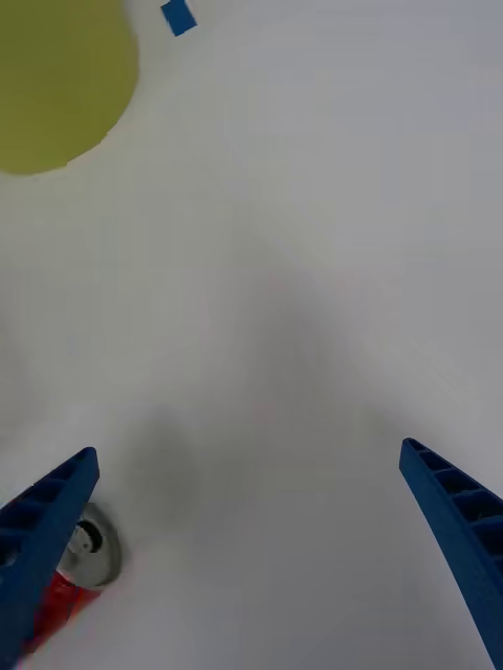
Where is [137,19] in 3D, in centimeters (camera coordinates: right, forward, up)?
(-8.8, 32.0, 24.9)

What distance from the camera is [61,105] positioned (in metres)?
0.257

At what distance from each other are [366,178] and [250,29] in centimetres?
15.1

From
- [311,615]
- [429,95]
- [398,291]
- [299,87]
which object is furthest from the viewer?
[299,87]

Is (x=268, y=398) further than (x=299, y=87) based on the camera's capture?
No

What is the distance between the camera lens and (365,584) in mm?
189

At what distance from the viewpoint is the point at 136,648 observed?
20.6 cm

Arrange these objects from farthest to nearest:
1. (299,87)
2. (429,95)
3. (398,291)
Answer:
1. (299,87)
2. (429,95)
3. (398,291)

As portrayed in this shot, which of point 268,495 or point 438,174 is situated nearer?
point 268,495

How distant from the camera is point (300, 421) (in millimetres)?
214

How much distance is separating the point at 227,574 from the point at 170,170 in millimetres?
246

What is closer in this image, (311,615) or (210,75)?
(311,615)

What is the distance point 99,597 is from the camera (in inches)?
8.53

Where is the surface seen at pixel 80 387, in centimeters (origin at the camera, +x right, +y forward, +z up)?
(-10.4, 25.0, -3.2)

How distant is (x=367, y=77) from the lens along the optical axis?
25.7 cm

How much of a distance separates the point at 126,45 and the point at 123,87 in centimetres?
2.8

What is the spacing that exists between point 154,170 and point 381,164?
14.8 cm

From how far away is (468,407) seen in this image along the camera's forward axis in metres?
0.197

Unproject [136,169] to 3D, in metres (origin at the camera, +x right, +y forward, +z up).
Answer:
(-0.078, 0.282, 0.115)

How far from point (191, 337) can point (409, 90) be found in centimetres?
20.0

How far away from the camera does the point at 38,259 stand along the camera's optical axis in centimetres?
28.3

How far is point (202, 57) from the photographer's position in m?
0.294
